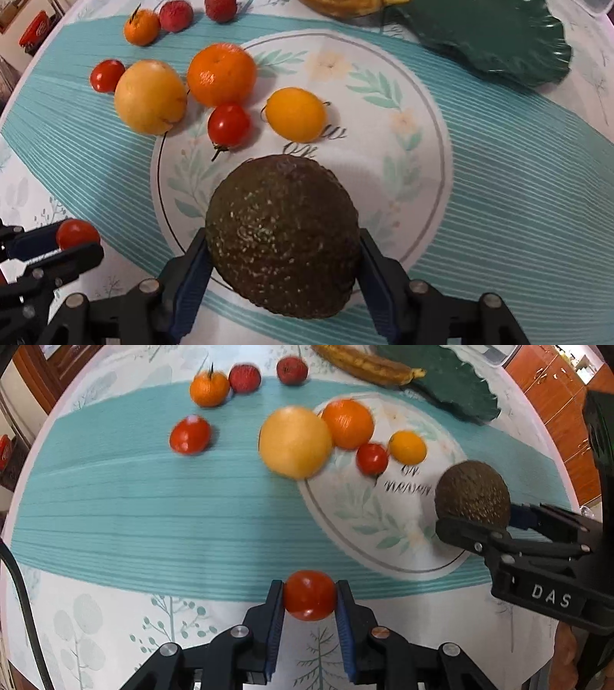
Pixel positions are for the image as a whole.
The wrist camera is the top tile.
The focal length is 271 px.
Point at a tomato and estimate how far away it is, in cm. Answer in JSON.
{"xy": [229, 125], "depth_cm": 15.7}
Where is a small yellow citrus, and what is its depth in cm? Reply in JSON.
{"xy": [296, 114], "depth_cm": 14.9}
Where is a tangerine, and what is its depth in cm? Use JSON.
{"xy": [141, 27], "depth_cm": 21.0}
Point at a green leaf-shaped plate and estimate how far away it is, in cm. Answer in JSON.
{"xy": [477, 7], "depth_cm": 18.3}
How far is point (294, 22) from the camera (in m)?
0.21
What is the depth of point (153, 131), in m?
0.17
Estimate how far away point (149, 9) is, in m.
0.27
